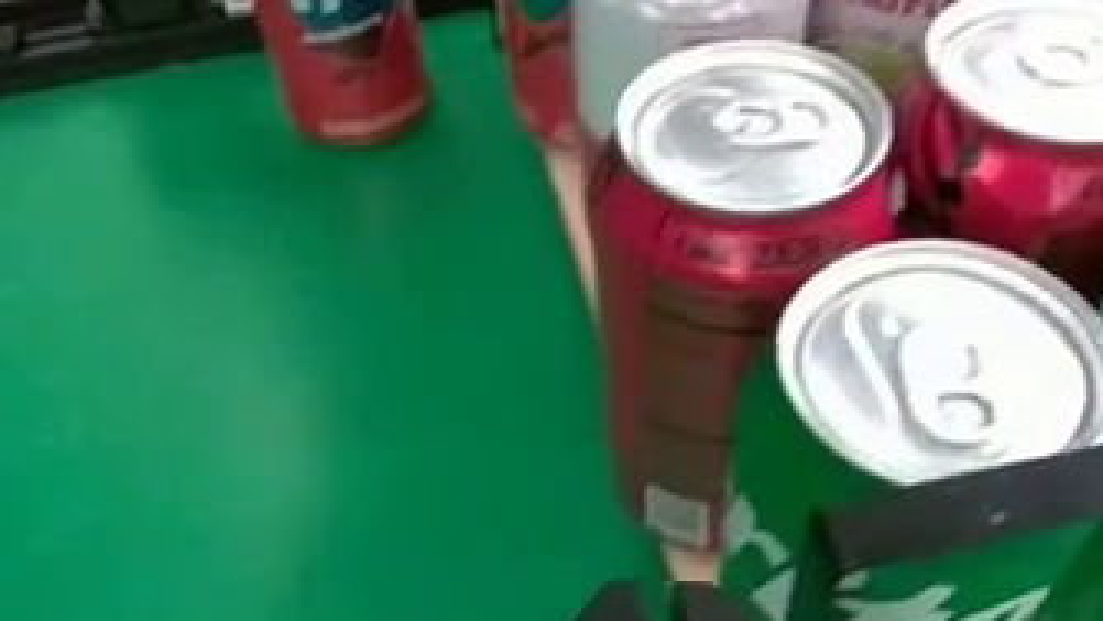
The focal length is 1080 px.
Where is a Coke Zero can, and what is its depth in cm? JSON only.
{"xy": [738, 183], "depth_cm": 20.5}
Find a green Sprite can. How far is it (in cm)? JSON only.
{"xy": [946, 374], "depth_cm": 17.3}
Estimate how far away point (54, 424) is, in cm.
39.2
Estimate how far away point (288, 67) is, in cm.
44.3
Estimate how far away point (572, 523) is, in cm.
35.6
